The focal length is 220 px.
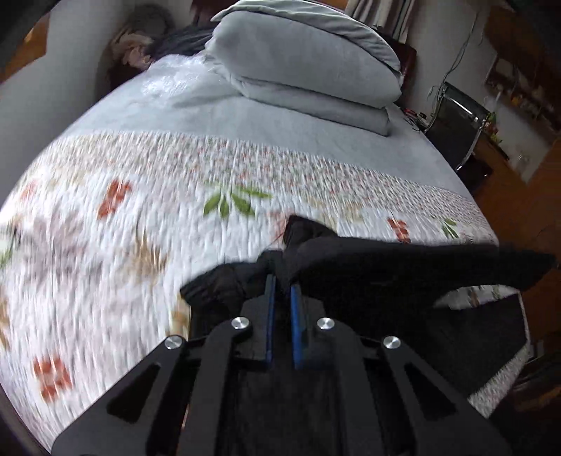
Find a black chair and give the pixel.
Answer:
[455, 130]

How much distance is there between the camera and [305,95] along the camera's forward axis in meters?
0.650

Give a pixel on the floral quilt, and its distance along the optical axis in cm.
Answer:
(122, 228), 27.4 cm

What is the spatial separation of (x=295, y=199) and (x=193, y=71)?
683 mm

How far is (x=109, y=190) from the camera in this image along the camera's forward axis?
303mm

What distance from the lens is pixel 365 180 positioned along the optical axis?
55.5 centimetres

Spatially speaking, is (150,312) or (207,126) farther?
(207,126)

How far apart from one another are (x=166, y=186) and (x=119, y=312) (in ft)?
0.785

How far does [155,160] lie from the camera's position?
0.382 metres

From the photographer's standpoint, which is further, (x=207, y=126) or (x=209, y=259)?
(x=207, y=126)

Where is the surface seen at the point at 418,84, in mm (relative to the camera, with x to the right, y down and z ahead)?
(1291, -1384, 1382)

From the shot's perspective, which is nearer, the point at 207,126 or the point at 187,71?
the point at 207,126

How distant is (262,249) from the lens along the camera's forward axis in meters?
0.337

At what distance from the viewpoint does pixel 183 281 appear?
0.264 meters

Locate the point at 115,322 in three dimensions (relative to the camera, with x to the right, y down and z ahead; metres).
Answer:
(-0.209, 0.115, 0.192)

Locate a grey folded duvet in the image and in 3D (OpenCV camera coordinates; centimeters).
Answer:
(308,70), at (8.5, -51.5, 55.0)

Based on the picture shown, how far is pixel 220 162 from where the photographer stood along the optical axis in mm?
434

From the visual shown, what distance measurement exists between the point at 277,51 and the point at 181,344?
0.722m

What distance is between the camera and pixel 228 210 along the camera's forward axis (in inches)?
14.25

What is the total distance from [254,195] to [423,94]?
2.165 m
